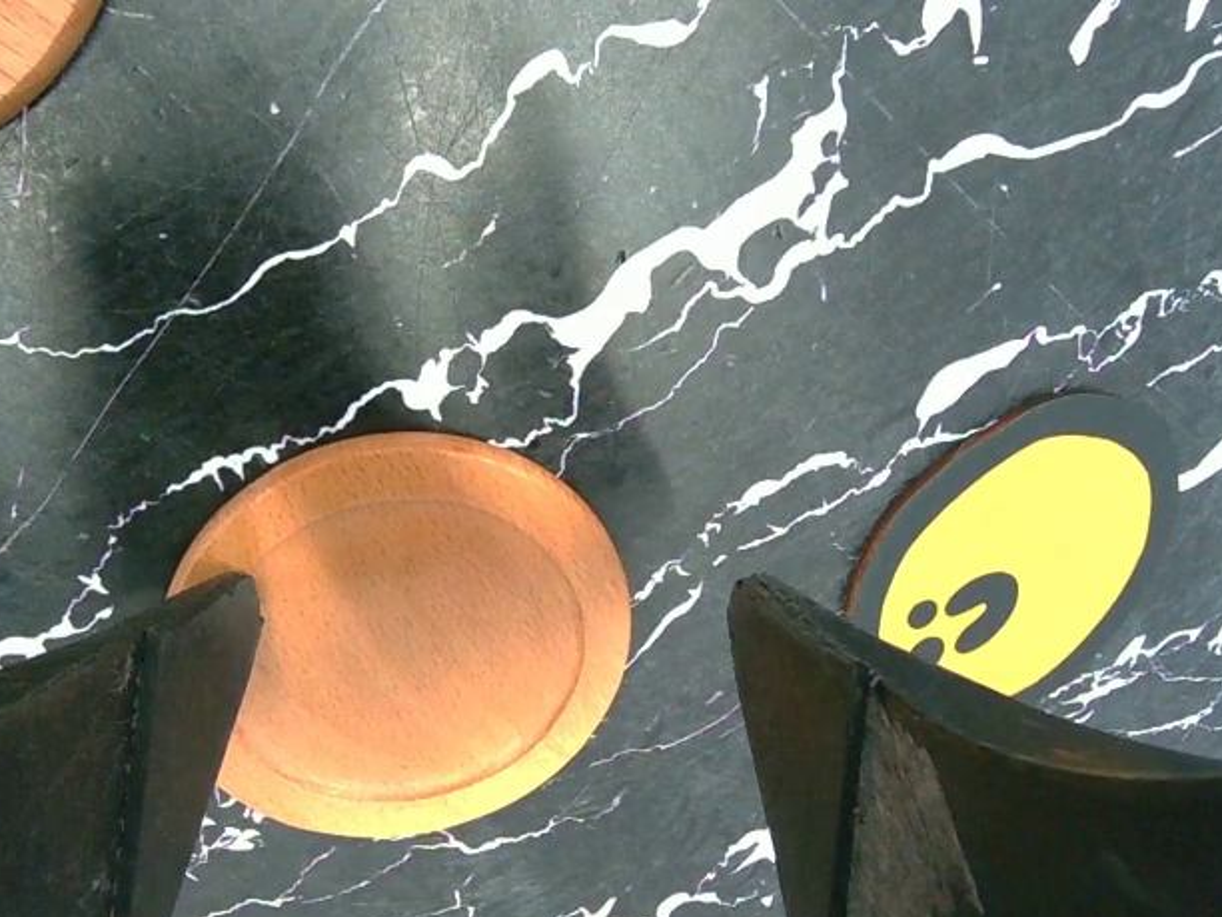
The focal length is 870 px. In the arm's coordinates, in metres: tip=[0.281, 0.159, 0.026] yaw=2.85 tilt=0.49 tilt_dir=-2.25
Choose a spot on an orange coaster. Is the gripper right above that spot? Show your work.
Orange coaster: at (424, 550)
Where the gripper would land: (475, 567)
Error right in the picture ~ -0.009 m
Error up in the picture ~ 0.005 m
Picture right, in the arm's axes = (cos(yaw), sin(yaw)) = (cos(2.85), sin(2.85)) = (-0.958, 0.287)
Picture up, in the arm's axes = (-sin(yaw), cos(yaw)) = (-0.287, -0.958)
Move = error right * picture right + error up * picture up = -0.009 * (-0.958, 0.287) + 0.005 * (-0.287, -0.958) = (0.007, -0.007) m
Goal = tip + move = (0.281, 0.159) + (0.007, -0.007) = (0.288, 0.152) m
Distance to move = sqrt(0.007**2 + (-0.007)**2) = 0.010 m
Lined up (within 0.02 m)? 0.010 < 0.02, so yes
